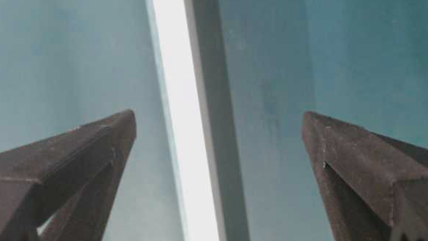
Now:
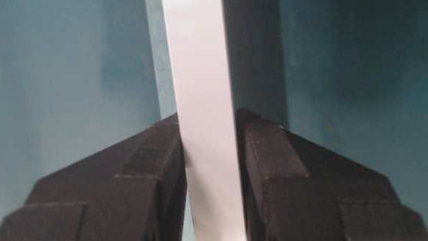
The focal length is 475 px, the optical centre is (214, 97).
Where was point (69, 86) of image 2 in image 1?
[100, 68]
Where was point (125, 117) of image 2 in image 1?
[135, 87]
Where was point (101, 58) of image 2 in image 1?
[120, 49]
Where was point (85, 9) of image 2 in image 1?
[109, 20]
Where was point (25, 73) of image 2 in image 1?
[73, 61]
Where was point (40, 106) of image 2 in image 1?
[82, 82]
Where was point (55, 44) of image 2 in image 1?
[92, 42]
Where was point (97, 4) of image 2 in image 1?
[117, 16]
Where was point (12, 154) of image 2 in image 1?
[64, 115]
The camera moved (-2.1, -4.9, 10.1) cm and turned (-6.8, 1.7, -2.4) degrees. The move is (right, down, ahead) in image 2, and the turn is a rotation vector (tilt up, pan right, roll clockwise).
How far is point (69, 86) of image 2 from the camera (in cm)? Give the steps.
Match in image 1: (100, 68)
Lens distortion: small
Corrected for the turn = (100, 68) rotated by (6.8, -1.7, 2.4) degrees = (86, 5)
Disparity in y = 5 - 86 = -81 px
Pixels from centre = 5 - 97 = -92 px
Depth = (focal length × move down - pixels from centre × move ahead) / disparity = (475 × (-4.9) - (-92) × 10.1) / (-81) = (-2327.5 - (-929.2)) / (-81) = -1398.3 / (-81) = 17.3 cm
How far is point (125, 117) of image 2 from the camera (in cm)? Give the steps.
Match in image 1: (135, 87)
Lens distortion: small
Corrected for the turn = (135, 87) rotated by (6.8, -1.7, 2.4) degrees = (121, 26)
Disparity in y = 26 - 117 = -91 px
Pixels from centre = 26 - 97 = -71 px
Depth = (focal length × move down - pixels from centre × move ahead) / disparity = (475 × (-4.9) - (-71) × 10.1) / (-91) = (-2327.5 - (-717.1)) / (-91) = -1610.4 / (-91) = 17.7 cm
